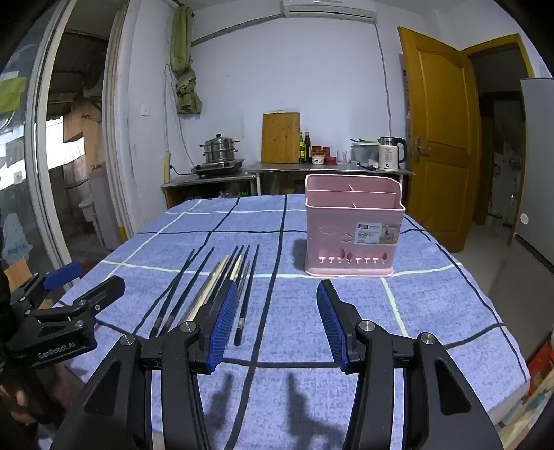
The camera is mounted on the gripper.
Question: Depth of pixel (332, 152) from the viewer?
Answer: 1.65 metres

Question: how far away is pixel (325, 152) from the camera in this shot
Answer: 1.62 metres

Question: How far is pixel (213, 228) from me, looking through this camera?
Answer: 0.51 metres

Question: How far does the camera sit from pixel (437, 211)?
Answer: 1.38 metres

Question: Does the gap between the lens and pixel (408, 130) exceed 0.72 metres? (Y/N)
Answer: Y

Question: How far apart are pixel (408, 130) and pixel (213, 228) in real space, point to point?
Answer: 1.87 metres

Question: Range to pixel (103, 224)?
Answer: 1.60 metres

